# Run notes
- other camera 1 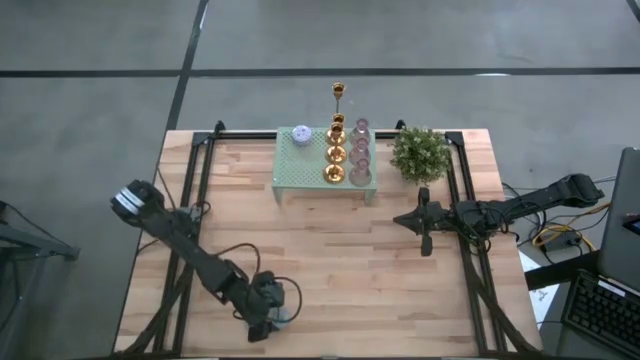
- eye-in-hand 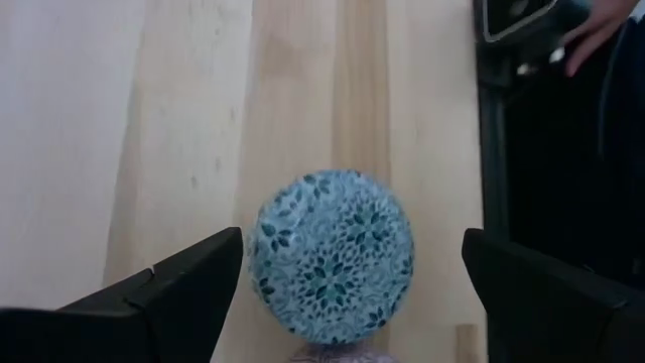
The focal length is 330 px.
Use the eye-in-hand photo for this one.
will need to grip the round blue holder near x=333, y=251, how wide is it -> 58 mm.
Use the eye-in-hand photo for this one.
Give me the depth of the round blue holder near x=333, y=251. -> 109 mm.
